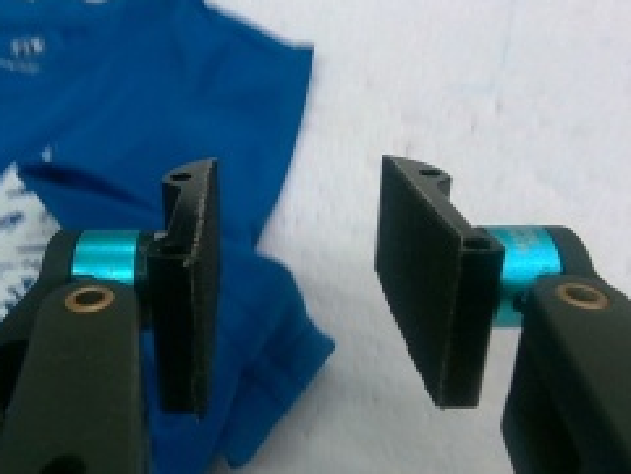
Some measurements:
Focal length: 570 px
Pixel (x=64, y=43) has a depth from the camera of 23.3cm.
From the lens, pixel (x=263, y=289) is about 14.1cm away.
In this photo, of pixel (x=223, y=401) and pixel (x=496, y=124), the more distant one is pixel (x=496, y=124).
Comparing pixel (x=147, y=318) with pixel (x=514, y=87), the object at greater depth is pixel (x=514, y=87).
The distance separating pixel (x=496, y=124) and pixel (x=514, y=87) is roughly 1.5cm.
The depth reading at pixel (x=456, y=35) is 19.6cm.
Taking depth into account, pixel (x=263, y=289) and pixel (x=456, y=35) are 11.5cm apart.
